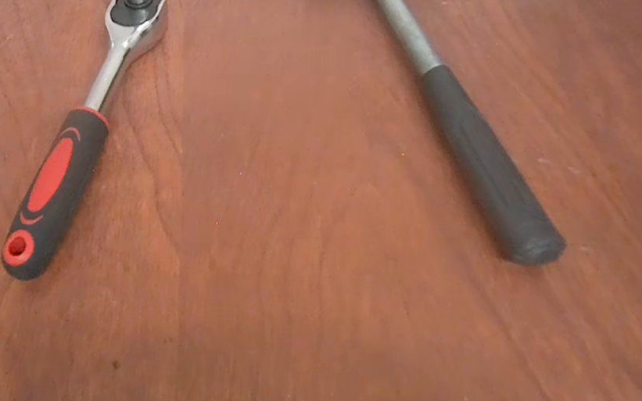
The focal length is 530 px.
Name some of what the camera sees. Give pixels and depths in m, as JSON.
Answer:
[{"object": "hammer", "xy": [433, 89], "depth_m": 0.228}, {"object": "ratchet wrench", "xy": [85, 112], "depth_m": 0.196}]

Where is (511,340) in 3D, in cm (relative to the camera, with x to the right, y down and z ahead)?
(5.6, 4.0, 18.7)

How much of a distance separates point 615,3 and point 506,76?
79 millimetres

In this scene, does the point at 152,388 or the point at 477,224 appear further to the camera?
the point at 477,224

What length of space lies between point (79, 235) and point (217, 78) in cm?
9.3

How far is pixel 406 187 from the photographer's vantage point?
21.4 centimetres

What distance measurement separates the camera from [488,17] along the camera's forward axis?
0.27 metres

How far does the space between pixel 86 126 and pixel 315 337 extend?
0.11m

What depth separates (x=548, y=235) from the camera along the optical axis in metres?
0.20

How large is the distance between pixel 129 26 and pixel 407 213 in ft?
0.48

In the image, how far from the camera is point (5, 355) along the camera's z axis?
160 millimetres

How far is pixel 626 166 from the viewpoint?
0.756 ft

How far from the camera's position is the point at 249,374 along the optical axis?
6.64 inches

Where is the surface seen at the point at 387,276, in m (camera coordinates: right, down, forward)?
(0.020, 0.024, 0.193)

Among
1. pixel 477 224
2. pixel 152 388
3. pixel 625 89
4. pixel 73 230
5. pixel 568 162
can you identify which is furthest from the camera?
pixel 625 89

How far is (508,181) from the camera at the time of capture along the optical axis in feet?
0.67

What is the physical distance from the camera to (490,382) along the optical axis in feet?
0.59

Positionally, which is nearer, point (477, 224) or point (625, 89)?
point (477, 224)
